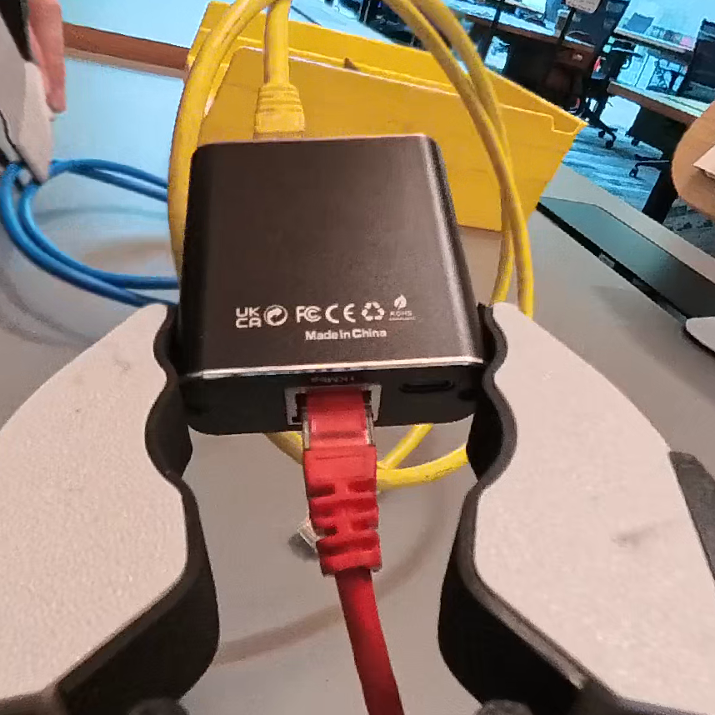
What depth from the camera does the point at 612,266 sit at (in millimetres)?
604

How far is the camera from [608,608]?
71mm

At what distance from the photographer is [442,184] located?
13.2 centimetres

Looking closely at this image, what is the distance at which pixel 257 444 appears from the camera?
26.8 centimetres

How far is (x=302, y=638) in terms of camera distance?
20.1 centimetres

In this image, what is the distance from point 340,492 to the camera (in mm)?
105

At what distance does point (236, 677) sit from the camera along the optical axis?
0.606ft

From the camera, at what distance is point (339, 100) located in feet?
1.544
